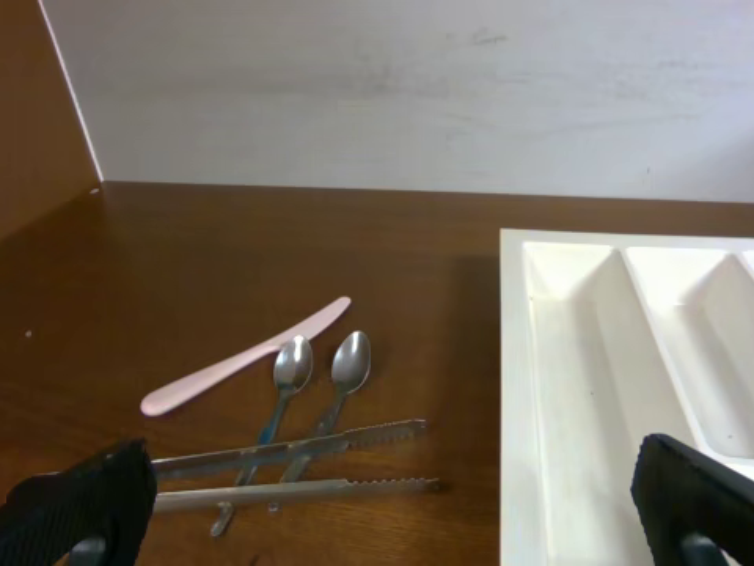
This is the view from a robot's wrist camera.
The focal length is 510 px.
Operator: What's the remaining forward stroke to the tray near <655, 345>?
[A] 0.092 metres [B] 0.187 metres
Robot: [B] 0.187 metres
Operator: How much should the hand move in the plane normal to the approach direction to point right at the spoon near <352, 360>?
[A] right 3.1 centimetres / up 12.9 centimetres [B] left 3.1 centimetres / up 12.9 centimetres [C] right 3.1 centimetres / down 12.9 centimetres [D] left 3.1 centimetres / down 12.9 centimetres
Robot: [D] left 3.1 centimetres / down 12.9 centimetres
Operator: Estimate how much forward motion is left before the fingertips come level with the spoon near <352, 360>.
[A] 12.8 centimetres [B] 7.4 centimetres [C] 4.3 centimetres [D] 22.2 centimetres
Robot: [D] 22.2 centimetres
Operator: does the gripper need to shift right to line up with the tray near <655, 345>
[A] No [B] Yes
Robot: [B] Yes
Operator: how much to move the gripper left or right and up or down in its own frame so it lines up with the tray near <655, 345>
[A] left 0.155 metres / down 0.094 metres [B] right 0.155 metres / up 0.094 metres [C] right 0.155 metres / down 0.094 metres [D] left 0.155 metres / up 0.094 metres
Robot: [C] right 0.155 metres / down 0.094 metres
